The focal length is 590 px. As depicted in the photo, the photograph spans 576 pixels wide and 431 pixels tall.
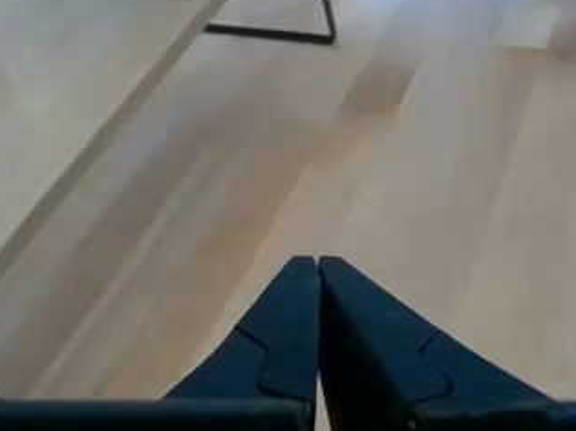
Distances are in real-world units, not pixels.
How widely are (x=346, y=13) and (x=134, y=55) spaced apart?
0.302 meters

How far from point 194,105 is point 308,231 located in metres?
0.191

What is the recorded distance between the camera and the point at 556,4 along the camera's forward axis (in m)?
0.529

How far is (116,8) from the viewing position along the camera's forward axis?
1.265 ft

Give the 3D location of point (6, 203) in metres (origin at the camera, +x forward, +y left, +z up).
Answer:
(0.285, 0.139, 0.006)

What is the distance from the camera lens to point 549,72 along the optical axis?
478 millimetres

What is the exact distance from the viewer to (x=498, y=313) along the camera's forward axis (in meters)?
0.361

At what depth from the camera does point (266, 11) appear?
24.24 inches

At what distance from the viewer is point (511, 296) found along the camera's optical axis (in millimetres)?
366

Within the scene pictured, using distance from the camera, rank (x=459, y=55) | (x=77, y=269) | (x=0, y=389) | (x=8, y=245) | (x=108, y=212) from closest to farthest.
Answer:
(x=8, y=245) < (x=0, y=389) < (x=77, y=269) < (x=108, y=212) < (x=459, y=55)

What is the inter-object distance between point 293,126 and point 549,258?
8.76 inches

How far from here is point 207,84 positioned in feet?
1.826

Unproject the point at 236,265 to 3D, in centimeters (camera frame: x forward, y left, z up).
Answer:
(42.0, 3.7, -3.5)

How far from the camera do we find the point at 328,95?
1.681ft

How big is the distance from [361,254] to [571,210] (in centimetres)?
13.9

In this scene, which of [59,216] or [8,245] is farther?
[59,216]

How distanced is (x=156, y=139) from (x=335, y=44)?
7.50 inches

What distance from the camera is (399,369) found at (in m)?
0.068

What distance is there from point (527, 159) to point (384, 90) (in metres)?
0.134

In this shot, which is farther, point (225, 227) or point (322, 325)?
point (225, 227)

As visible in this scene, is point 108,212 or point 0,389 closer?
point 0,389

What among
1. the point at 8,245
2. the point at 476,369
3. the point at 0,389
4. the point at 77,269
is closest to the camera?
the point at 476,369

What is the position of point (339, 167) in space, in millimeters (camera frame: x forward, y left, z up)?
(458, -39, 38)
